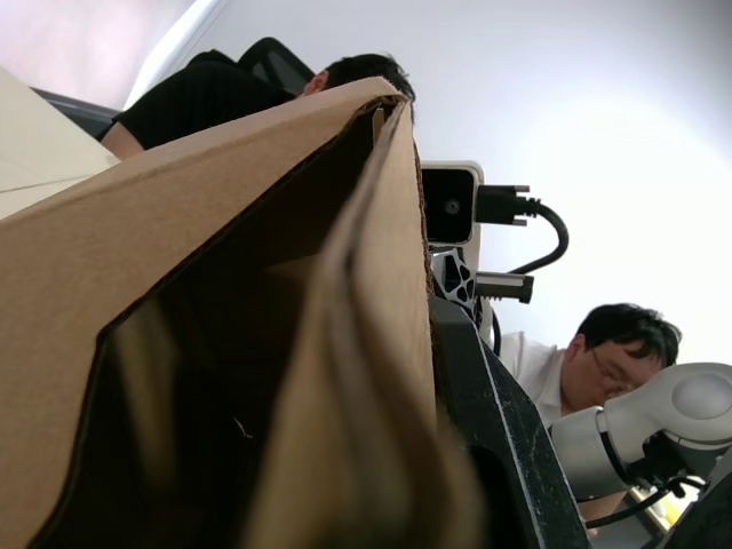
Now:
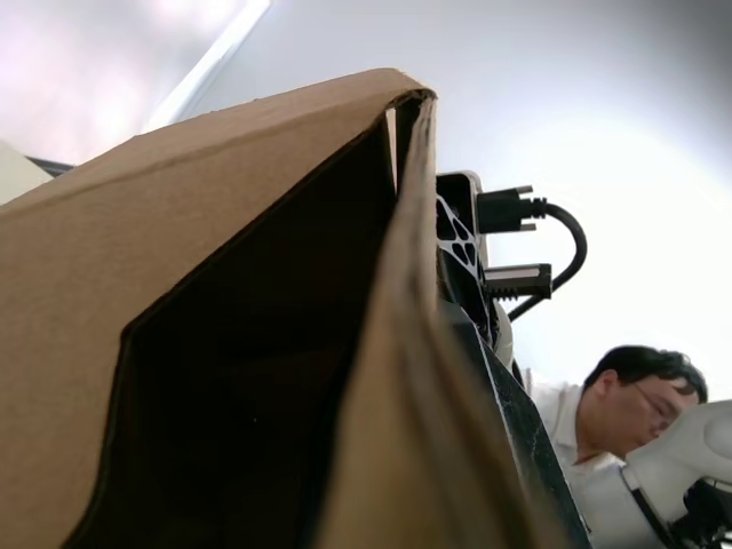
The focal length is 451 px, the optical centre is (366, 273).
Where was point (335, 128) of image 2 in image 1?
moved
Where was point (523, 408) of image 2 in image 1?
on the gripper
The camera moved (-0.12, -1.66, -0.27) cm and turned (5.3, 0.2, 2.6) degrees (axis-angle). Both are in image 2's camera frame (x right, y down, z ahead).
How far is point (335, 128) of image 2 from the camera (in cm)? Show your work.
Same point in image 1: it moved, so can't triangulate
Estimated depth ≈ 6.5 cm
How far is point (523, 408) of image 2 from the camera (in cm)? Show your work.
Same point in image 1: it moves with the camera, so can't triangulate
Estimated depth ≈ 7.6 cm
